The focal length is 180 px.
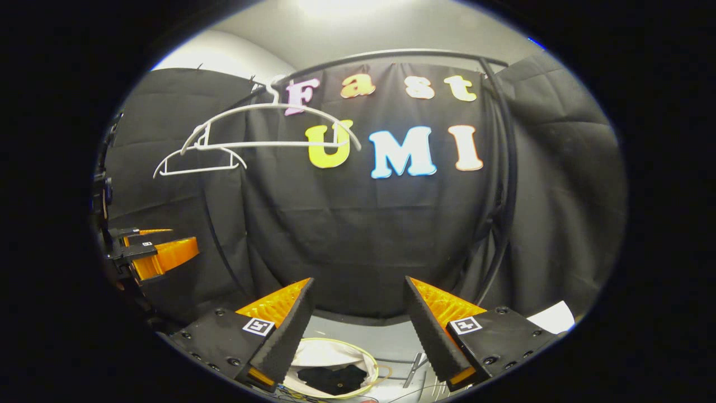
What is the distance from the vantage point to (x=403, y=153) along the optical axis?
912mm

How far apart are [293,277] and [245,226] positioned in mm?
540

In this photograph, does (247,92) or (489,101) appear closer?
(489,101)

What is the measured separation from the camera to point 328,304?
1045 millimetres

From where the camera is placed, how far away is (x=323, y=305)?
1054mm

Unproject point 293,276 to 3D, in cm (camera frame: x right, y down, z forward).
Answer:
(-44.4, 53.6, 105.9)

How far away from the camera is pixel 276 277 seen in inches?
43.02

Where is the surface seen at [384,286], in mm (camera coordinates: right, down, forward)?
(150, 556, 975)

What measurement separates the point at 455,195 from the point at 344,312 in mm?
1114

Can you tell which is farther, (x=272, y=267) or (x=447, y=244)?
(x=272, y=267)

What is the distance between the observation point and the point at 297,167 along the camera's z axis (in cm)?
102.2

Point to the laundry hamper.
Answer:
[366,355]

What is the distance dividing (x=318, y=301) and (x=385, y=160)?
1.121 metres

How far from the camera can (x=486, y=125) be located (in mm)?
777

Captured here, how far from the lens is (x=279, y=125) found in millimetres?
1059

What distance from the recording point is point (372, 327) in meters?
0.895

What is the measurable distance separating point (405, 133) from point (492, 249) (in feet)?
2.930

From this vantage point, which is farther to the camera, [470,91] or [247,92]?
[247,92]
